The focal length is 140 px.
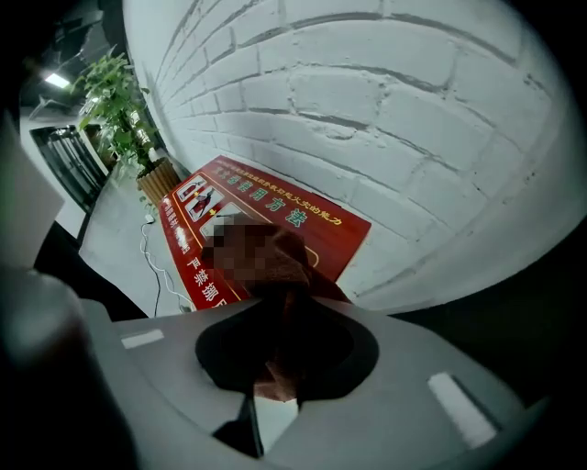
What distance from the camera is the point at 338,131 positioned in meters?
0.142

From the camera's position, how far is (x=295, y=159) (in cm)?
22.1

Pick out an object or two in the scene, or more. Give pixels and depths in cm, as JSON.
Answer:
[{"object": "cloth", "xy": [275, 275], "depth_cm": 10.0}]

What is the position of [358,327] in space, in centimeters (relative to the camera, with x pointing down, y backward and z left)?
(5.1, -6.2, -3.4)

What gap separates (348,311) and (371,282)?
0.290 metres

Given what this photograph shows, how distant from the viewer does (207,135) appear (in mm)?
378

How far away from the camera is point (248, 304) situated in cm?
8.5

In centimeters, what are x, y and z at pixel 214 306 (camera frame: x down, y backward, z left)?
(6.7, -10.7, 7.3)

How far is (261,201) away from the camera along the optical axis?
17.1 centimetres

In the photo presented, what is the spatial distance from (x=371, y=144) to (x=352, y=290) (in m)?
0.414

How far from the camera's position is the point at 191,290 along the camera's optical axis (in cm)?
11.7

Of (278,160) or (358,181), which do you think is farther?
(278,160)

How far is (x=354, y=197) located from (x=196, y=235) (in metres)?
0.225

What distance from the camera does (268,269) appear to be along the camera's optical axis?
0.340 ft

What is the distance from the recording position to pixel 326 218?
145 millimetres

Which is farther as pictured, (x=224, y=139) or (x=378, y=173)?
(x=224, y=139)

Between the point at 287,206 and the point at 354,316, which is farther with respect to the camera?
the point at 287,206

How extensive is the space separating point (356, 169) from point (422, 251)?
15.8 cm
